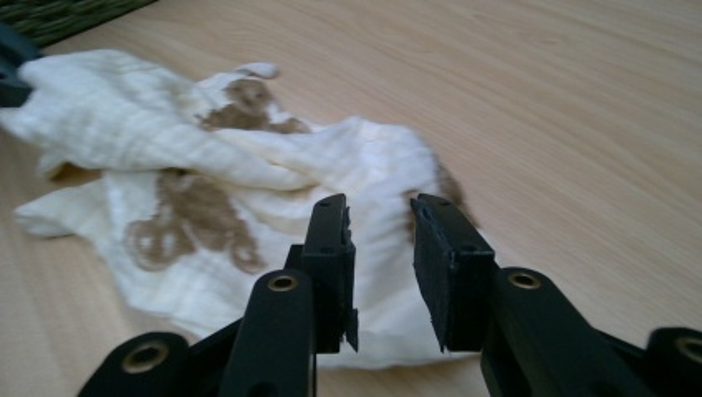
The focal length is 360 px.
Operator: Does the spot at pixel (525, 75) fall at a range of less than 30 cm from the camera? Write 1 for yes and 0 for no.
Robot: 1
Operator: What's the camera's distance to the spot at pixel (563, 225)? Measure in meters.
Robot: The camera is 0.171 m from the spot at pixel (563, 225).
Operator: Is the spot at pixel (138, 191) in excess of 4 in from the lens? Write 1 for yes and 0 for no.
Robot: 1
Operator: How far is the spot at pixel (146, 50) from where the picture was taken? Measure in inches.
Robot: Roughly 11.3 in.
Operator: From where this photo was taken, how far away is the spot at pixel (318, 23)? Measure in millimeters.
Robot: Looks like 290 mm.
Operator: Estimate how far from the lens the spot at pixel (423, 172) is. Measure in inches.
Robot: About 5.8 in from the camera.
